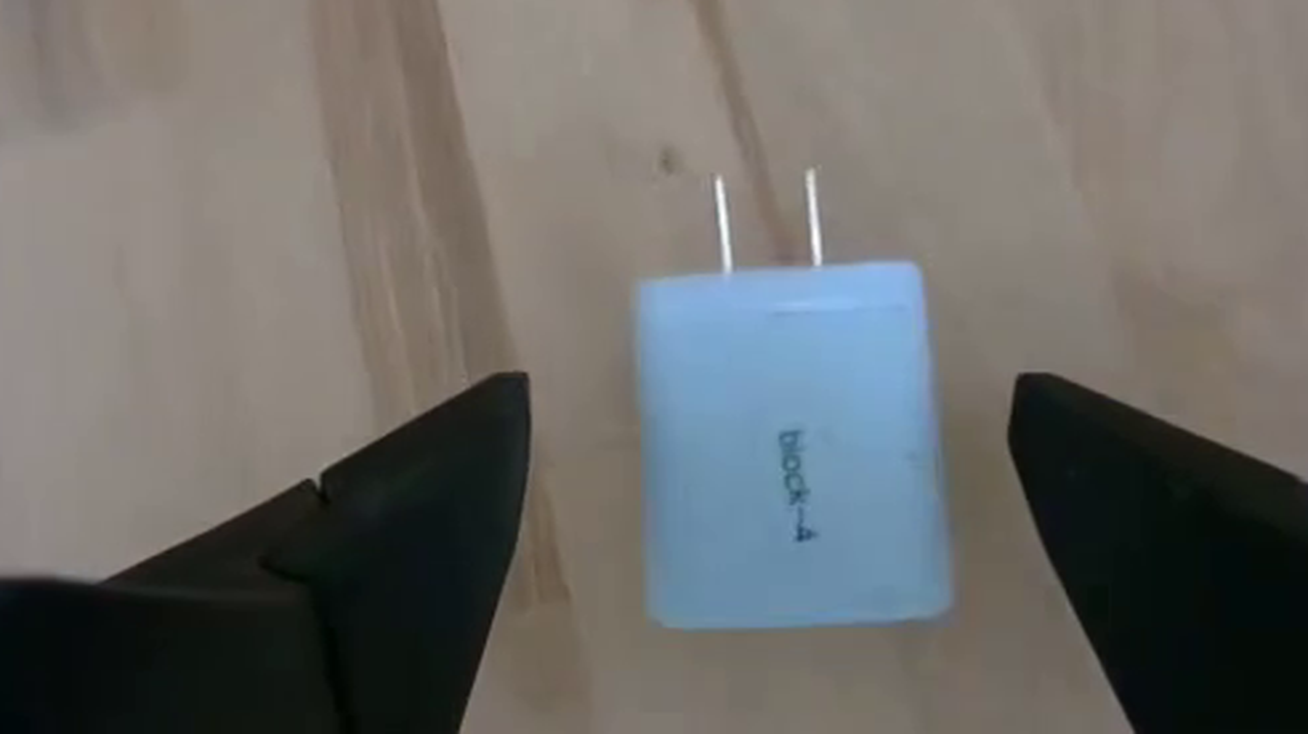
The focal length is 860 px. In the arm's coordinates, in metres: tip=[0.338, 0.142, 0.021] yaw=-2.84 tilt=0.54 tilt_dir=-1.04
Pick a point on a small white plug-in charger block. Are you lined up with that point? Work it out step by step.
Small white plug-in charger block: pixel (782, 440)
Where the gripper would land: (769, 403)
Offset right in the picture ≈ 0.002 m
Offset up in the picture ≈ -0.004 m
Picture right, in the arm's axes = (cos(yaw), sin(yaw)) = (cos(-2.84), sin(-2.84)) = (-0.955, -0.297)
Picture up, in the arm's axes = (-sin(yaw), cos(yaw)) = (0.297, -0.955)
Move = offset right * picture right + offset up * picture up = 0.002 * (-0.955, -0.297) + (-0.004) * (0.297, -0.955) = (-0.003, 0.003) m
Goal = tip + move = (0.338, 0.142) + (-0.003, 0.003) = (0.335, 0.145) m
Distance to move = sqrt((-0.003)^2 + 0.003^2) = 0.004 m
Lined up (within 0.02 m)? 0.004 < 0.02, so yes
